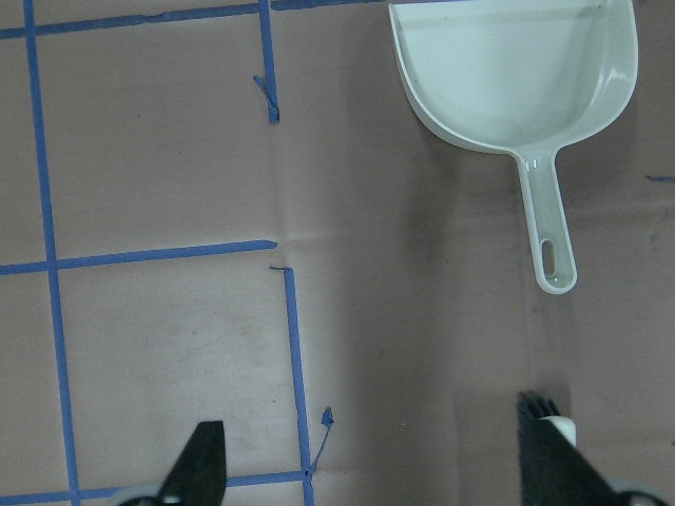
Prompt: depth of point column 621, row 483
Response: Roughly 49.6 centimeters.

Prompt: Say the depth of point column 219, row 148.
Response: 49.8 centimeters.

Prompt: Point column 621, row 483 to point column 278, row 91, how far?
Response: 53.1 centimeters or so.

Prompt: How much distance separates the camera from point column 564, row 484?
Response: Maybe 11.9 centimeters.

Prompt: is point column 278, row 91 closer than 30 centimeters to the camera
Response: no

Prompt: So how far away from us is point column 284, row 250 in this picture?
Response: Its depth is about 49.8 centimeters.

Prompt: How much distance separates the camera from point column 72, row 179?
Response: Roughly 49.9 centimeters from the viewpoint.

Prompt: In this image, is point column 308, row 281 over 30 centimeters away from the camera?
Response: yes

